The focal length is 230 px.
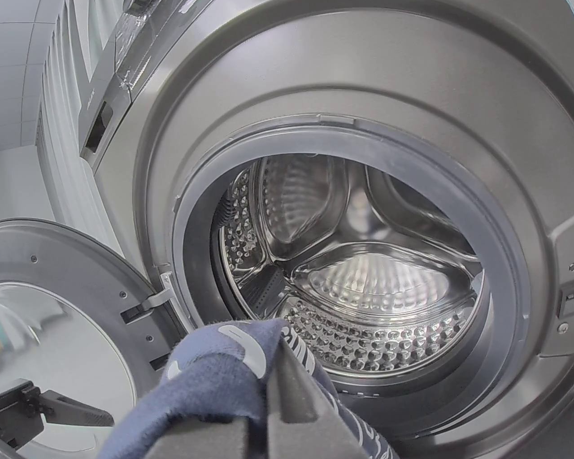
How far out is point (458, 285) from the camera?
1.281 feet

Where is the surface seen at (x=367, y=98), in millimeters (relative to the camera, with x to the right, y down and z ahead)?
(45, -68, 111)

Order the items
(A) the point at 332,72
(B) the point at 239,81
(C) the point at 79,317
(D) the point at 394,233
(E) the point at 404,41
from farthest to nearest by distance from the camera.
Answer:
(D) the point at 394,233 → (C) the point at 79,317 → (B) the point at 239,81 → (A) the point at 332,72 → (E) the point at 404,41

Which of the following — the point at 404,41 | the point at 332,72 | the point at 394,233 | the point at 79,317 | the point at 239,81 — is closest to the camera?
the point at 404,41

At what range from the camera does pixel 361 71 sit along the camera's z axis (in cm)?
10.5

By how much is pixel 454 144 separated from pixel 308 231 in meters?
0.403

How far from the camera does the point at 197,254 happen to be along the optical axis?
0.261 meters

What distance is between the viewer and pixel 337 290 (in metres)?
0.516

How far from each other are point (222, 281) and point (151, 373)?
0.164 metres

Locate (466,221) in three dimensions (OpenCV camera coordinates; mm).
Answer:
(91, -3, 104)

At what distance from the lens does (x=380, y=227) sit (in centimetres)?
41.5

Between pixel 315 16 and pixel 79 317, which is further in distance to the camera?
pixel 79 317

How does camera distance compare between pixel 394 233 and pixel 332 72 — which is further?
pixel 394 233

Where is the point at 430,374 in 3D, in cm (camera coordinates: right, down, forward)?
(15.6, 15.5, 21.0)

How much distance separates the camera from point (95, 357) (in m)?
0.223

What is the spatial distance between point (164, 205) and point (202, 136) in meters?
0.100

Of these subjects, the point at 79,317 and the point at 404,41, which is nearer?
the point at 404,41

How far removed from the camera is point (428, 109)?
0.100 meters

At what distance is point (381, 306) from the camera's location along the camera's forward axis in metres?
0.467

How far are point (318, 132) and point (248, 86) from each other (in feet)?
0.201

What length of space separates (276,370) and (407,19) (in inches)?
6.21

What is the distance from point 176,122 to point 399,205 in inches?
14.27

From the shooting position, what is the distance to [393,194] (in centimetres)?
38.2
